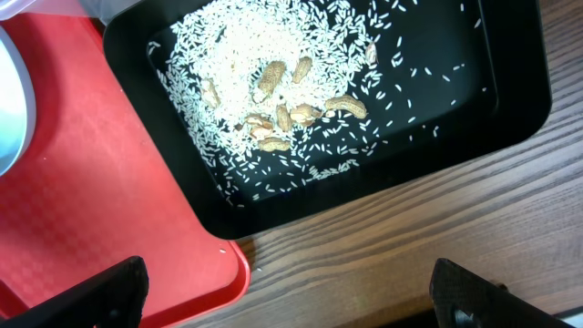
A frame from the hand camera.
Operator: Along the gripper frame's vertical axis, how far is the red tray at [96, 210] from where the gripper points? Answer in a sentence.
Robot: In the end effector's frame, the vertical correction needed to align with the red tray at [96, 210] is 3.7 inches down.
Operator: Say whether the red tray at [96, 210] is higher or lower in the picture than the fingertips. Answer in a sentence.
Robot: In the picture, the red tray at [96, 210] appears higher than the fingertips.
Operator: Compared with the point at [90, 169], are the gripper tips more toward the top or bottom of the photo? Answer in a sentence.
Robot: The gripper tips are closer to the bottom edge than the point at [90, 169].
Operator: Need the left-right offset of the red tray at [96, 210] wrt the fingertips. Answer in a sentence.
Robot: Relative to the jaws, the side-to-side position of the red tray at [96, 210] is 7.6 inches to the left.
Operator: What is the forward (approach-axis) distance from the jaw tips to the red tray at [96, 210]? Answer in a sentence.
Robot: The approach-axis offset between the TCP and the red tray at [96, 210] is 6.9 inches.
